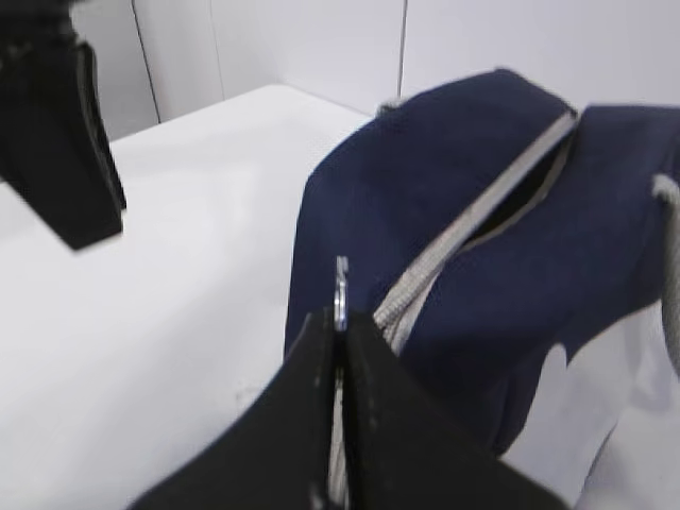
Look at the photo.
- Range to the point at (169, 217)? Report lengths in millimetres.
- around 578 mm
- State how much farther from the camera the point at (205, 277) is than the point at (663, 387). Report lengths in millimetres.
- around 109 mm
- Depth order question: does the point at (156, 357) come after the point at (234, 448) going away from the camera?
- yes
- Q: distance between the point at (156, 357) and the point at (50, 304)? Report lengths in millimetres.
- around 130 mm
